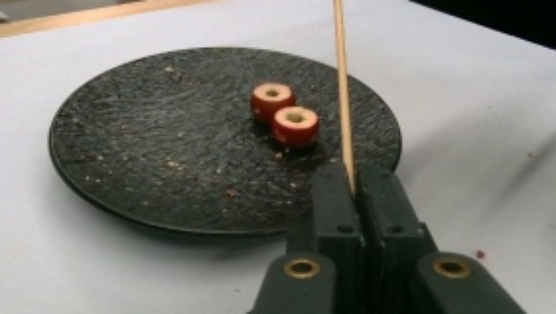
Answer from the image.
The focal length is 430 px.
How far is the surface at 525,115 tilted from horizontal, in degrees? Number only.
0

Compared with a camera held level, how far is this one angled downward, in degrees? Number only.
36

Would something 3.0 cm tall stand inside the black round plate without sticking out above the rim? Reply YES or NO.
NO

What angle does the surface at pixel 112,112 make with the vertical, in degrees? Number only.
75

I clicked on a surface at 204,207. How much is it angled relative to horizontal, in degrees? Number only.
16

